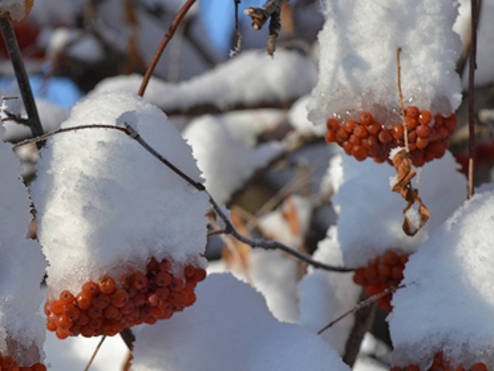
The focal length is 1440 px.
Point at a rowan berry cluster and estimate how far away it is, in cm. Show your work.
Location: (124, 301)
Endpoints: (48, 322), (203, 278)
Size in the image = sqrt((203 - 48)^2 + (322 - 278)^2) = 161 px
Physical size: about 6.4 cm
Distance from the camera = focal length * physical size / size in the image = 1440 * 6.4 / 161 = 57.2 cm
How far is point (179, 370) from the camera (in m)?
0.668
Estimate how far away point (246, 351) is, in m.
0.663
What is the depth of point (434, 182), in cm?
76.6
